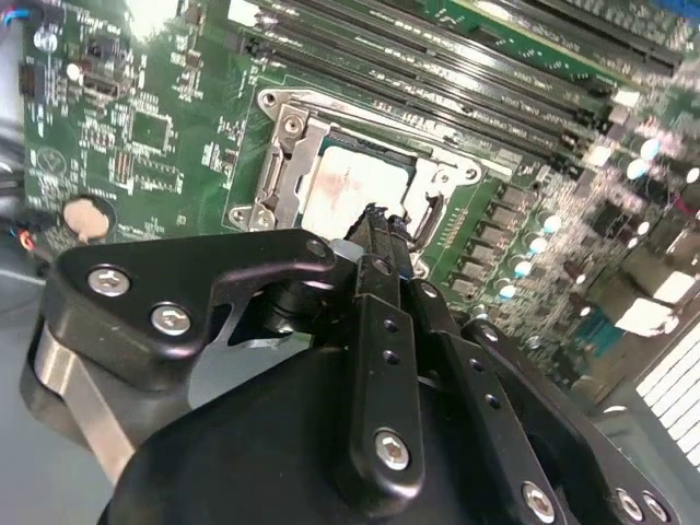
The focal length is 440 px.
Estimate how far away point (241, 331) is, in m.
0.101
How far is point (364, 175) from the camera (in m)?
0.188
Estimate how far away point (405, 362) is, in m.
0.083
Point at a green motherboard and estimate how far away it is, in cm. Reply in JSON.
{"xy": [536, 104], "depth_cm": 18.0}
